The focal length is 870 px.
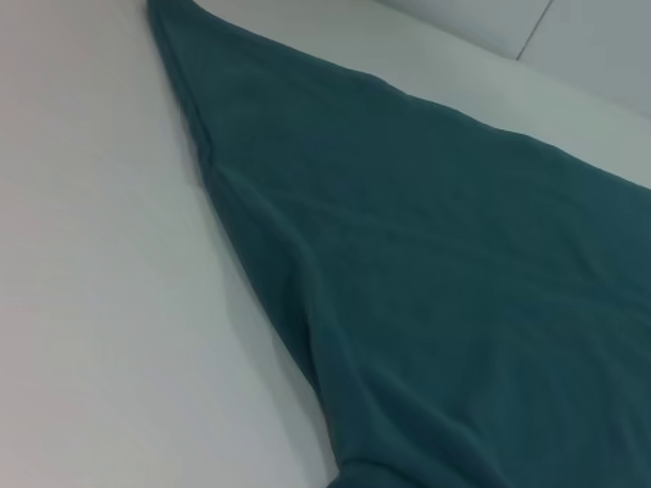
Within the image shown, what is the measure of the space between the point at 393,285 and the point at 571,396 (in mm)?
91

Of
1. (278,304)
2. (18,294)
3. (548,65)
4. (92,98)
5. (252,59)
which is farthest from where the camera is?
(548,65)

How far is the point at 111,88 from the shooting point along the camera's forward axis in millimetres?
443

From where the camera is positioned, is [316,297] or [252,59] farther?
[252,59]

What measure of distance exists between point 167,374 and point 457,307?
0.168m

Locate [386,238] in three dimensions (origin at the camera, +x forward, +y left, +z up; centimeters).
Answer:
(43.4, -3.0, 0.3)

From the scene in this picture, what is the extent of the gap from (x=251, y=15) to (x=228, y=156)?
28.1cm

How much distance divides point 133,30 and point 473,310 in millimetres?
271

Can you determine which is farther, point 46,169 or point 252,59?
point 252,59

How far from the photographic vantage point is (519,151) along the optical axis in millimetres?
681

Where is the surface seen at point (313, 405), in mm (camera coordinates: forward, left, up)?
(296, 4, -55)

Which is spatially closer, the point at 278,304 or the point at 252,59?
the point at 278,304

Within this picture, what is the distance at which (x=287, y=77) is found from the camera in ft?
1.898

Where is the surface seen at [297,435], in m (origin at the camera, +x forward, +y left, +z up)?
(0.280, 0.009, -0.061)

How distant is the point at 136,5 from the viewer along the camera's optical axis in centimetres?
57.3

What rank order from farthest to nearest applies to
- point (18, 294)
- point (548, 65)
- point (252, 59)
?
point (548, 65)
point (252, 59)
point (18, 294)

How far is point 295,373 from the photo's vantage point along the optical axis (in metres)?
0.307

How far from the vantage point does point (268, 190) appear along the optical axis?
419 millimetres

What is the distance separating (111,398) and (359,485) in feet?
0.260

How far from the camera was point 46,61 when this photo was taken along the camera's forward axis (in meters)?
0.435

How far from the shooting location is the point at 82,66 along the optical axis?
0.449 m

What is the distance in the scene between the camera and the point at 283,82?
0.563m

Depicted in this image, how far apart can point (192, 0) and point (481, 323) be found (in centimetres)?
32.3
